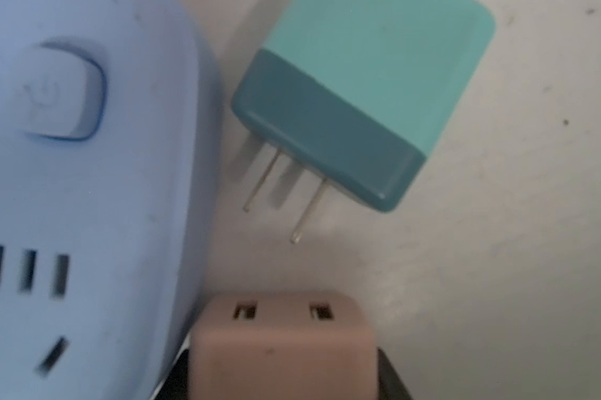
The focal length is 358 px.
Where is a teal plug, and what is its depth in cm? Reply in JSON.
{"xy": [370, 60], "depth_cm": 7.4}
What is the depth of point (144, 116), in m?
0.069
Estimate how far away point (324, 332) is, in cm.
7.5
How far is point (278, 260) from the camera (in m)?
0.097
